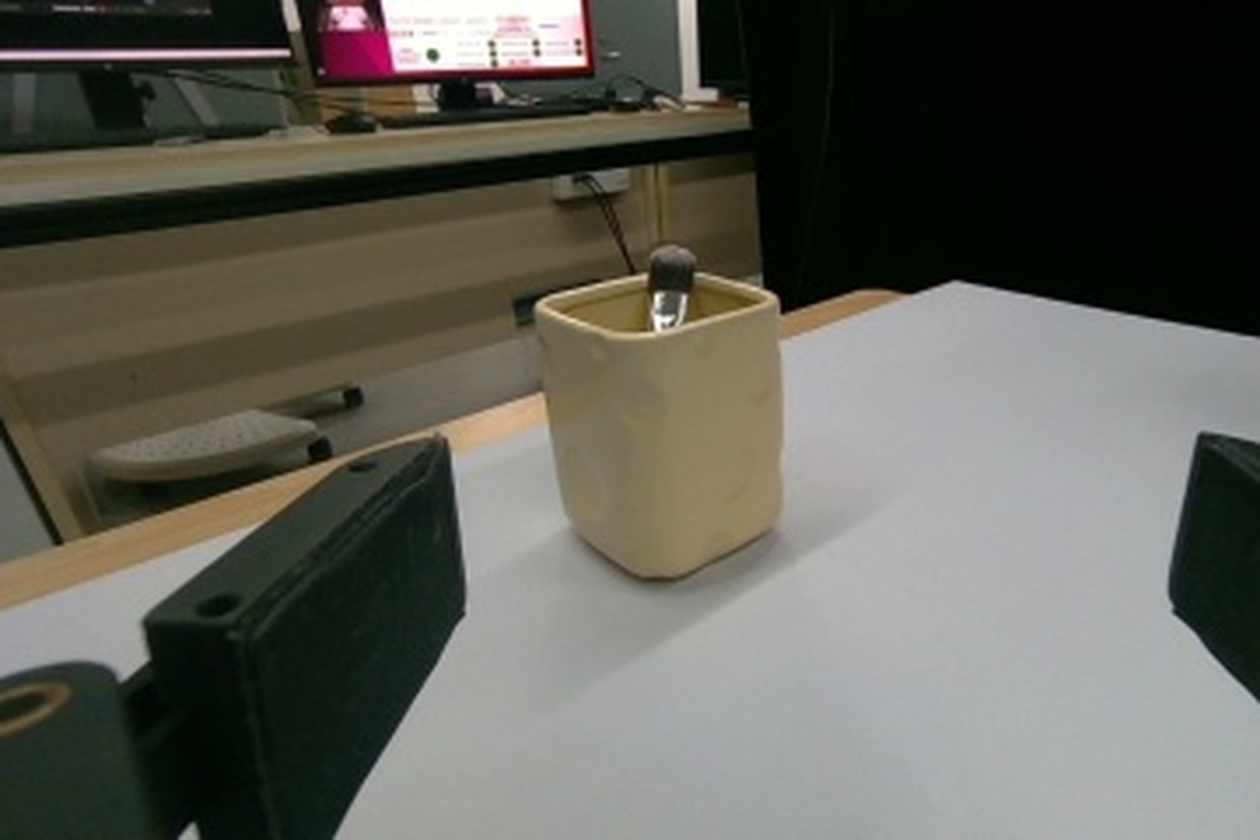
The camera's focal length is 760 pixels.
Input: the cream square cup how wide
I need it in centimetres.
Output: 9.6 cm
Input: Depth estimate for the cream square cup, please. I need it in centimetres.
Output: 27.7 cm
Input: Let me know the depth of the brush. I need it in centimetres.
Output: 34.0 cm
